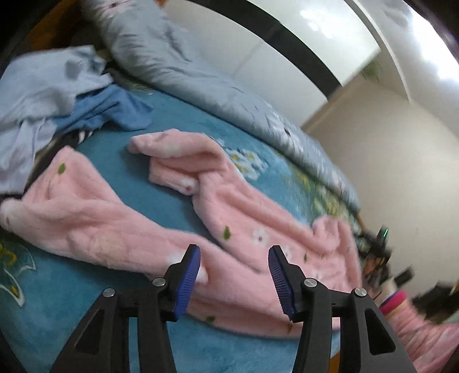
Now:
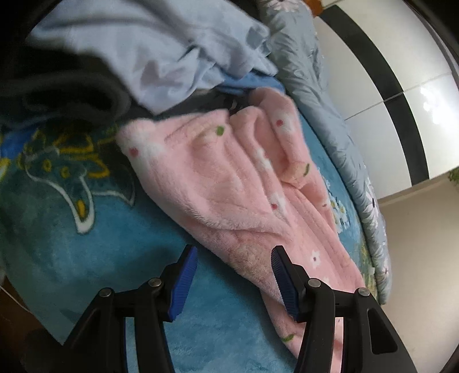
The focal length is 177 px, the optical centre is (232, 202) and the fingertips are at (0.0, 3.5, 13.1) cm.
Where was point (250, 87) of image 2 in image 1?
[86, 112]
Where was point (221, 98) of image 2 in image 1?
[68, 138]
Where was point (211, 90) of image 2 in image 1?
[55, 140]
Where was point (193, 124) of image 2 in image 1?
[45, 177]
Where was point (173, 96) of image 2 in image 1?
[25, 171]
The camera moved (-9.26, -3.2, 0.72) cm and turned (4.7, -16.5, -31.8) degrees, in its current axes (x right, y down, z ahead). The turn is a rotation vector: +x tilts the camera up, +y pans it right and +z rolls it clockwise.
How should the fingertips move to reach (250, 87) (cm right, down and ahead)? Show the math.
Match in image 1: (86, 112)
Lens distortion: too large to triangulate
Depth: about 21.8 cm
Right of the camera: about 2.7 cm
Down from the camera: about -16.8 cm
Offset = (right, down, depth) - fingertips = (2.7, -16.8, 21.8) - (0.0, 3.5, 13.1) = (2.7, -20.3, 8.7) cm
Between the fingers? no
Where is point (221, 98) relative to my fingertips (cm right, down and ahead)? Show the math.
Match in image 1: (68, 138)
Lens distortion: too large to triangulate
Depth: about 21.6 cm
Right of the camera: about -1.5 cm
Down from the camera: about -14.5 cm
Offset = (right, down, depth) - fingertips = (-1.5, -14.5, 21.6) - (0.0, 3.5, 13.1) = (-1.5, -18.0, 8.5) cm
Between the fingers? no
